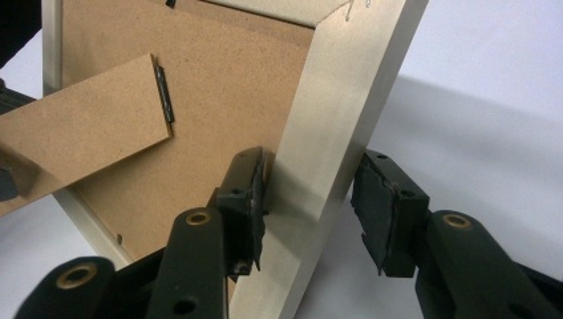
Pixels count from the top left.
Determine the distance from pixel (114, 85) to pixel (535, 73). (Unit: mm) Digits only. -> 250
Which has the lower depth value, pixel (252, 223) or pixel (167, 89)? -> pixel (252, 223)
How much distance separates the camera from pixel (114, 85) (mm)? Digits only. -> 163
